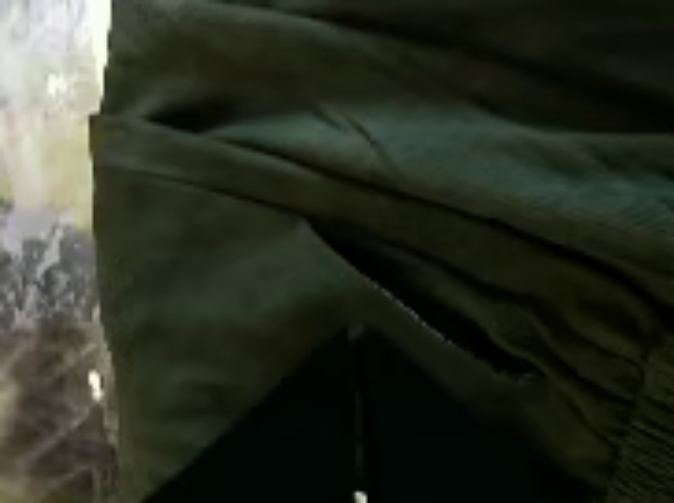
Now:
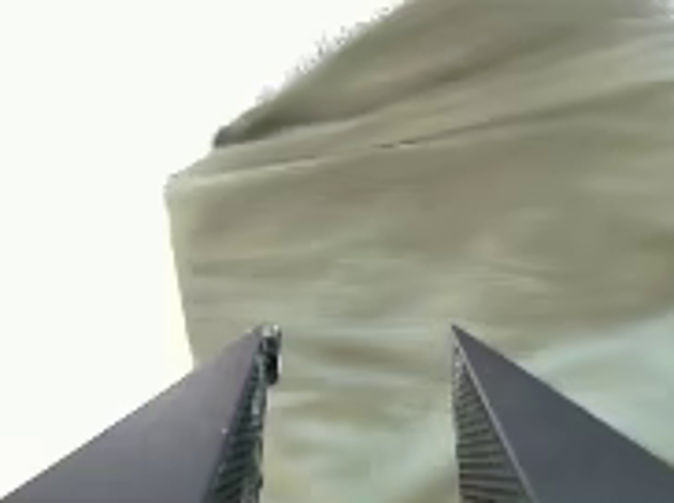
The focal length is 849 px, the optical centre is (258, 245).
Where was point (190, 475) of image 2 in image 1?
on the gripper
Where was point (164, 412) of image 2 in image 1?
on the gripper
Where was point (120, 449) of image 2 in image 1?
on the gripper
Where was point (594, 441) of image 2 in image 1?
on the gripper
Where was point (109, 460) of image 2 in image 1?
on the gripper
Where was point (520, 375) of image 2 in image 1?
on the gripper
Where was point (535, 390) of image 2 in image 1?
on the gripper
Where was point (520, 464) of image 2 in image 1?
on the gripper
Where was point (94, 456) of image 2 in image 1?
on the gripper
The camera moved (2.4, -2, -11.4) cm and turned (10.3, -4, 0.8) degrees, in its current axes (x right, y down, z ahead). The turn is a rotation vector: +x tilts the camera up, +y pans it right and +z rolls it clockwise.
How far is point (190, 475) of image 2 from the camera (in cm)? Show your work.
Same point in image 1: it moves with the camera, so can't triangulate
Estimated depth ≈ 10.9 cm
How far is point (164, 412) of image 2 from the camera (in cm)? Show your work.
Same point in image 1: it moves with the camera, so can't triangulate
Estimated depth ≈ 12.5 cm
